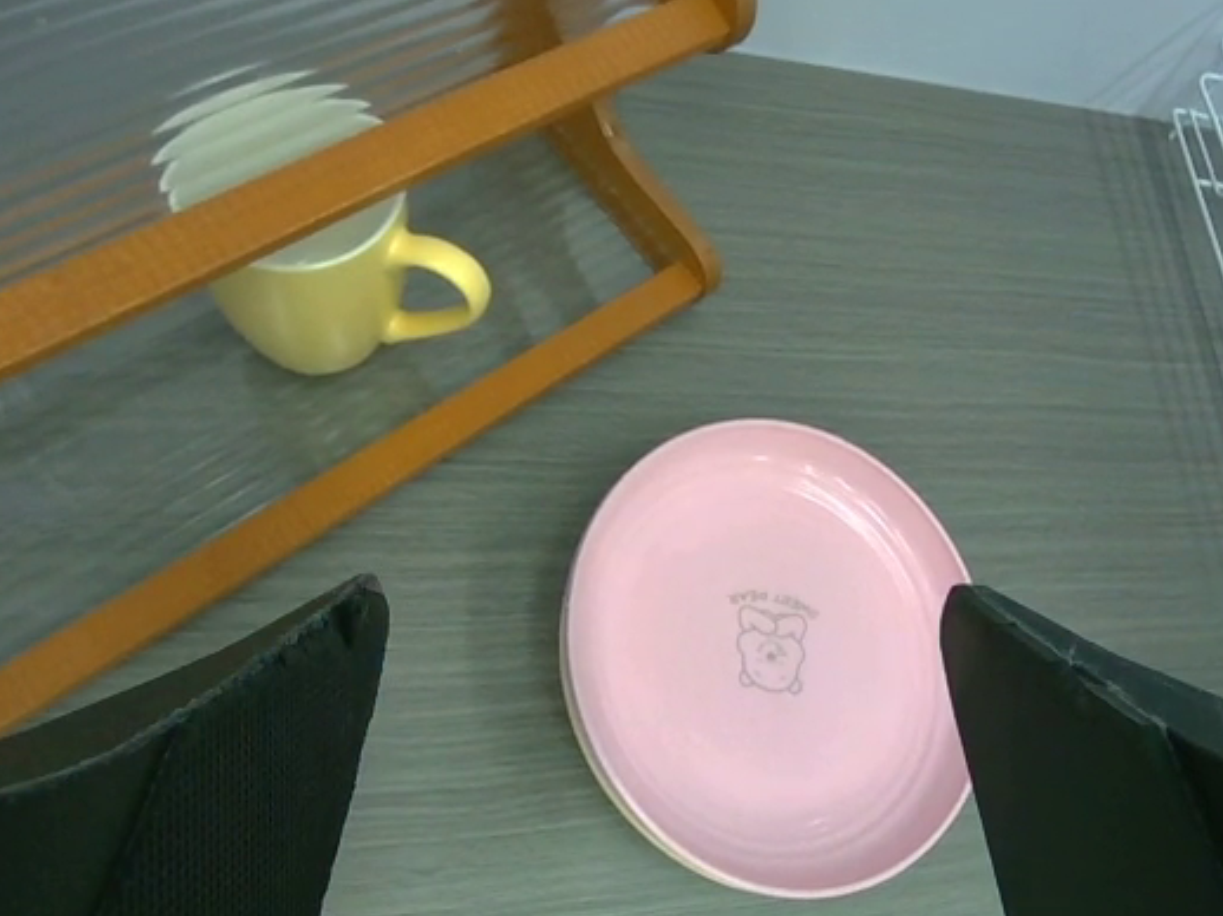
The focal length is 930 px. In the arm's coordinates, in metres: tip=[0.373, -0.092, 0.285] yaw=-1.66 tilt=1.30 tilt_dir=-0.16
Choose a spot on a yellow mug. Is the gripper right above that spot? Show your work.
Yellow mug: at (326, 293)
Where the gripper would land: (515, 779)
Error right in the picture ≈ -0.088 m
Error up in the picture ≈ 0.157 m
Picture right, in the arm's axes = (cos(yaw), sin(yaw)) = (cos(-1.66), sin(-1.66)) = (-0.089, -0.996)
Picture up, in the arm's axes = (-sin(yaw), cos(yaw)) = (0.996, -0.089)
Move = error right * picture right + error up * picture up = -0.088 * (-0.089, -0.996) + 0.157 * (0.996, -0.089) = (0.164, 0.074) m
Goal = tip + move = (0.373, -0.092) + (0.164, 0.074) = (0.537, -0.018) m
Length of the move = sqrt(0.164^2 + 0.074^2) = 0.180 m
Lined up (within 0.02 m)? 0.180 >= 0.02, so no
